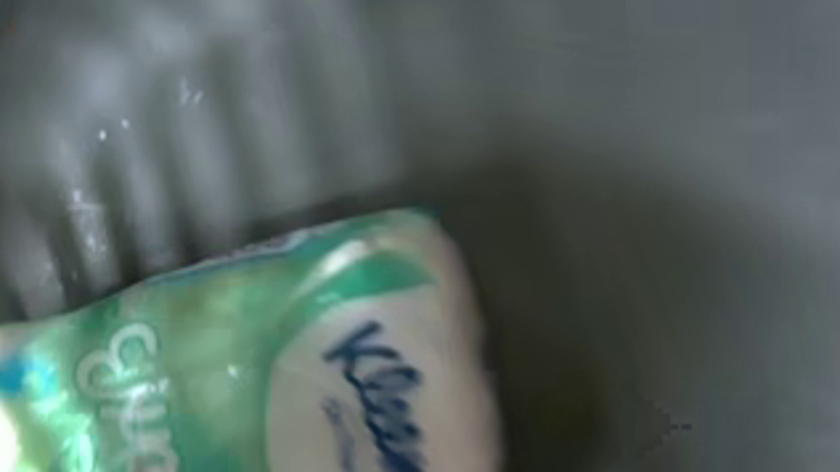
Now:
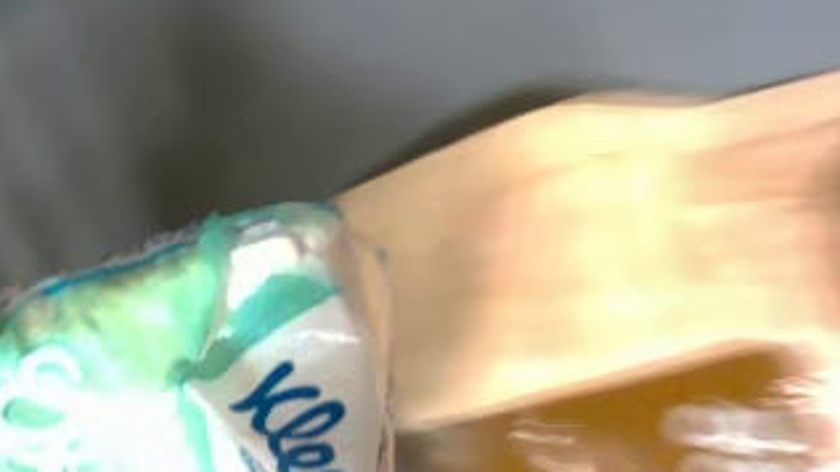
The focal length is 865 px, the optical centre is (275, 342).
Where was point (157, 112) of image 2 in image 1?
[633, 32]
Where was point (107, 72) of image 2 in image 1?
out of view
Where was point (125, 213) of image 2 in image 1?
[554, 168]
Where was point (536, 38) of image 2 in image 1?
out of view
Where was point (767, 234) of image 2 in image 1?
out of view
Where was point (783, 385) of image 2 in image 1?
out of view
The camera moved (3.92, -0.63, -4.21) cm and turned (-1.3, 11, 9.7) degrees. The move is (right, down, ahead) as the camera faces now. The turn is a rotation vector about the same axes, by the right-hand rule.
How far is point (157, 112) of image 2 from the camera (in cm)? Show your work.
Match in image 1: (633, 32)
Lens distortion: small
With the camera's turn undone = (633, 32) rotated by (1.3, -11, -9.7) degrees = (399, -14)
Disparity in x = 399 - 157 = 242 px
Pixels from centre = 399 - 275 = 124 px
Depth = (focal length * move right - pixels from centre * move ahead) / disparity = (865 * 3.92 - 124 * (-4.21)) / 242 = (3390.8 - (-522.04)) / 242 = 3912.84 / 242 = 16.2 cm
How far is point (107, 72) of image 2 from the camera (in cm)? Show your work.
Match in image 1: out of view, so can't triangulate
Depth by eye ~ 16.0 cm
